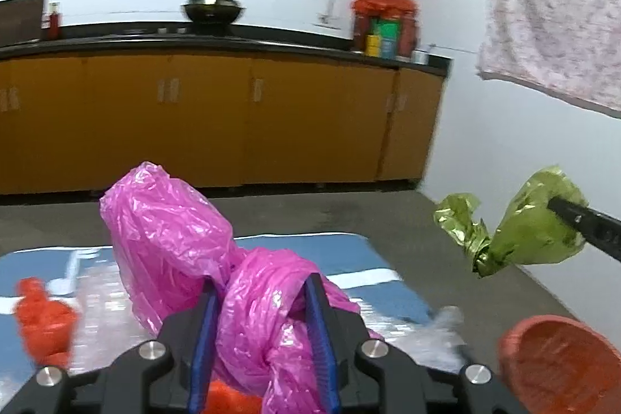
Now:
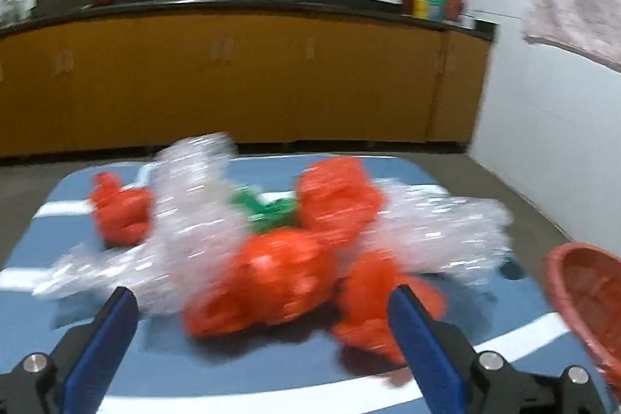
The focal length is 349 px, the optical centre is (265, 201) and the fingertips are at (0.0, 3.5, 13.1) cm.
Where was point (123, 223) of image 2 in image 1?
[49, 351]
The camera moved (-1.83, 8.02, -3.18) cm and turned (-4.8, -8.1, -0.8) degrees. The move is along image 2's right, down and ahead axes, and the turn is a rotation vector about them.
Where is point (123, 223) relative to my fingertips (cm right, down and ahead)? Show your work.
Same point in image 1: (49, 351)
Lens distortion: too large to triangulate
Depth ≈ 29.3 cm
Right of the camera ≈ -12.7 cm
Down from the camera ≈ 2.0 cm
From the fingertips = (right, down, depth) - fingertips = (-12.7, 2.0, 29.3) - (0.0, 3.5, 13.1) = (-12.7, -1.5, 16.2) cm
Between the fingers? no
